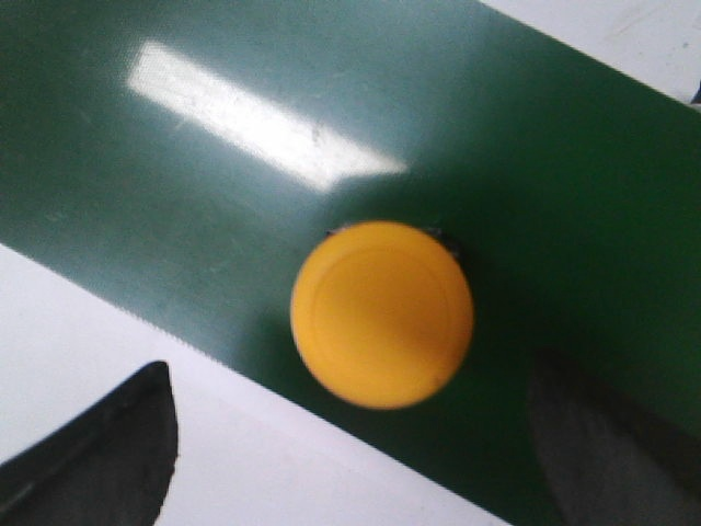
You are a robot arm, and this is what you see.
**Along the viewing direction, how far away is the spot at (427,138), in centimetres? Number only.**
17.9

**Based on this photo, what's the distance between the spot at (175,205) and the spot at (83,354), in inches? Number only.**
4.9

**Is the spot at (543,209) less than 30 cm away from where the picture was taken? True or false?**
True

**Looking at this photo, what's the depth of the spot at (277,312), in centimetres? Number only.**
18.8

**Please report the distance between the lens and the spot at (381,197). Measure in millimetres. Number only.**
182

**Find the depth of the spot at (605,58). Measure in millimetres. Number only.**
232

